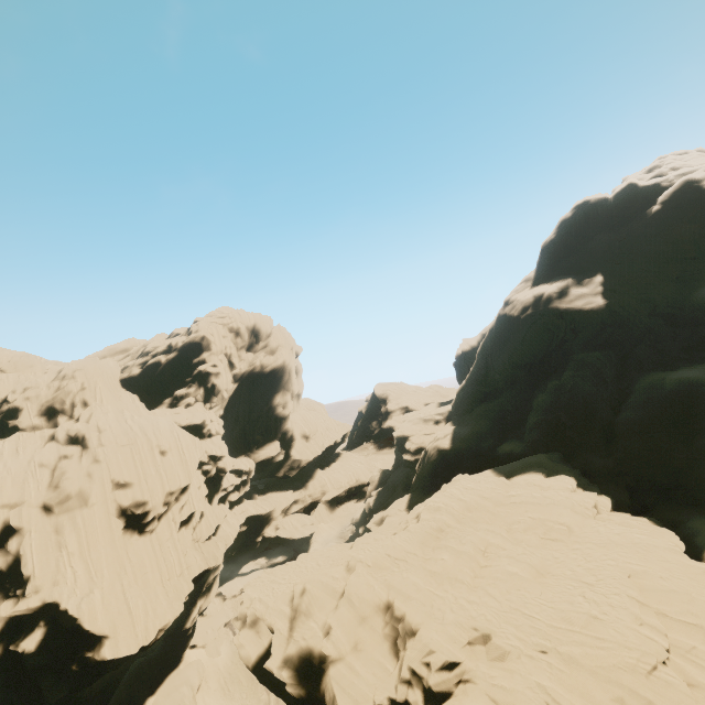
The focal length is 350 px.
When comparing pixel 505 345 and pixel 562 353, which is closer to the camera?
pixel 562 353

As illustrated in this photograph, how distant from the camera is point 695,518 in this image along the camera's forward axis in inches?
1035

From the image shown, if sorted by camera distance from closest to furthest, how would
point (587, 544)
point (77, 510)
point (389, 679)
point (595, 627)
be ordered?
point (595, 627) → point (389, 679) → point (587, 544) → point (77, 510)

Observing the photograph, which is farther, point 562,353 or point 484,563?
point 562,353

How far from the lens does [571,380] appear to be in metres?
38.3

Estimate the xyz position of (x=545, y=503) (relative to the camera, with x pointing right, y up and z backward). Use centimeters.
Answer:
(1542, -1208, -2811)

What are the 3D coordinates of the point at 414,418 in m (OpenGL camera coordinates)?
(11.13, -11.72, -63.03)

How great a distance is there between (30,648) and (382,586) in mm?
27102

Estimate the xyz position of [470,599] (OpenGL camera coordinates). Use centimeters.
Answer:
(743, -1551, -2211)

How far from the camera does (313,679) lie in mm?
22141

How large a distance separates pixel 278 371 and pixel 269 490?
27.3 m

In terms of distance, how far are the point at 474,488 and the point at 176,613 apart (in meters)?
30.9

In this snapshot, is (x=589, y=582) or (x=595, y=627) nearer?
(x=595, y=627)

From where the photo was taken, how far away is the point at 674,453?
29547mm

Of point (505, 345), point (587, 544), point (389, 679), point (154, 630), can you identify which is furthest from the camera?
point (505, 345)

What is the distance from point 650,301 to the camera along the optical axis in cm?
3812

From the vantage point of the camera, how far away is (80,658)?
27.7 meters

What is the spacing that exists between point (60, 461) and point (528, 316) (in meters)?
57.1

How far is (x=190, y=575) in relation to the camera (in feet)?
130

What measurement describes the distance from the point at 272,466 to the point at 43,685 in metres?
52.7

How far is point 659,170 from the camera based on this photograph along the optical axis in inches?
2114

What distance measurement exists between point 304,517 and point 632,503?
5363 centimetres

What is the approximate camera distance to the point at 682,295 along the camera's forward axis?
37.6 m
